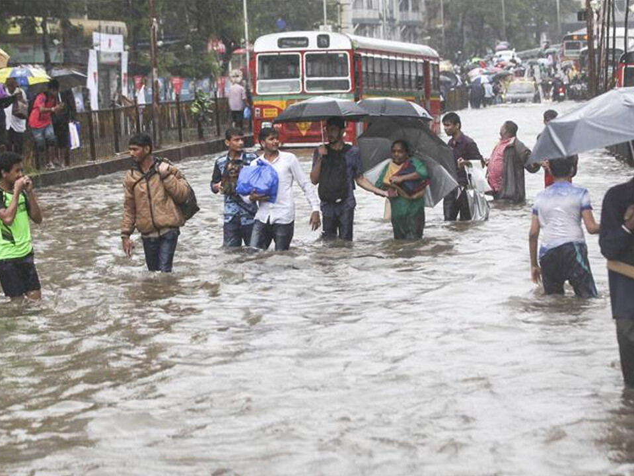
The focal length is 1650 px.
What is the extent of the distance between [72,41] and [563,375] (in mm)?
44441

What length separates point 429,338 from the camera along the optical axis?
10941 mm

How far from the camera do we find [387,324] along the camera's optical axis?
1158cm

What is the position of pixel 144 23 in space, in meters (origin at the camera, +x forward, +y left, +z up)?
(50.05, 5.21, 6.50)

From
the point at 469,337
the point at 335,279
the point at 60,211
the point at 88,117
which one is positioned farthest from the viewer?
the point at 88,117

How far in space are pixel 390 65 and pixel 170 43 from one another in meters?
17.9

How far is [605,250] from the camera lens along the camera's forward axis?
8200mm

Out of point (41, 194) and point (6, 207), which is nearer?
point (6, 207)

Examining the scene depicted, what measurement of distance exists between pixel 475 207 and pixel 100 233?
171 inches

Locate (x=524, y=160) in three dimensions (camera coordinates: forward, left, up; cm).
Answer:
(1989, -251, 94)

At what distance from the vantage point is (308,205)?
2226 cm

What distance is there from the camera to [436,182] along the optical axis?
1665cm

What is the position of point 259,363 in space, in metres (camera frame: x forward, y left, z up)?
(10.19, 0.36, -0.77)

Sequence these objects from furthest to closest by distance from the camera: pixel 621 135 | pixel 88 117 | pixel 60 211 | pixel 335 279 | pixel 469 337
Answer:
pixel 88 117 → pixel 60 211 → pixel 335 279 → pixel 469 337 → pixel 621 135

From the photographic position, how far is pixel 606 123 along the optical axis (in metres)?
8.29

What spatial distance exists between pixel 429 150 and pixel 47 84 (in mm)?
11419

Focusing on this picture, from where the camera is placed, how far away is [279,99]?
34960mm

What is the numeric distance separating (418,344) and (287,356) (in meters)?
0.90

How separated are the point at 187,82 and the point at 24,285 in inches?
1818

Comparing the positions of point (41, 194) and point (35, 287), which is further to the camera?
point (41, 194)

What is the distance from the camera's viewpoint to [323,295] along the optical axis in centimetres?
1330

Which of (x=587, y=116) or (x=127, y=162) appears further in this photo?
(x=127, y=162)

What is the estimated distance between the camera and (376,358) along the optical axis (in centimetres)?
1021
